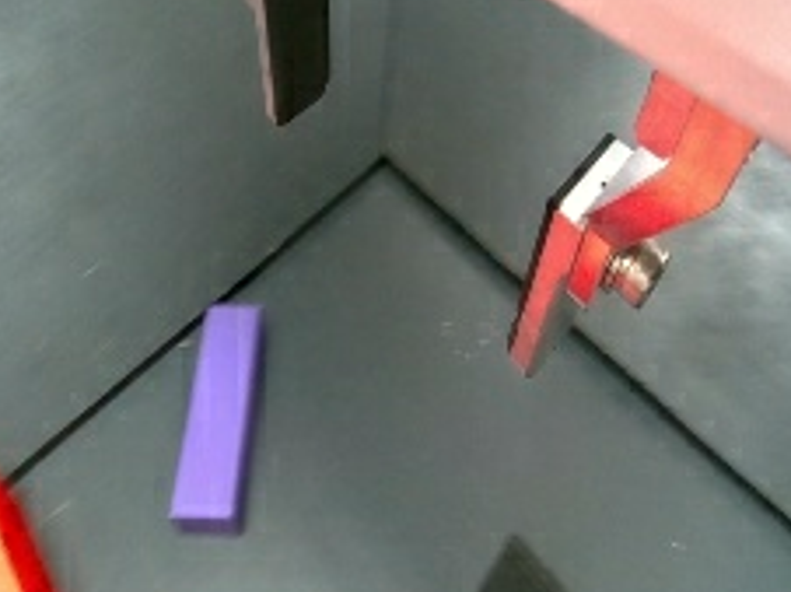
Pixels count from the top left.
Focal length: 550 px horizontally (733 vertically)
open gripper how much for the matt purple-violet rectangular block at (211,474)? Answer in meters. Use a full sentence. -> Width-wise, the matt purple-violet rectangular block at (211,474) comes in at 0.033 m.
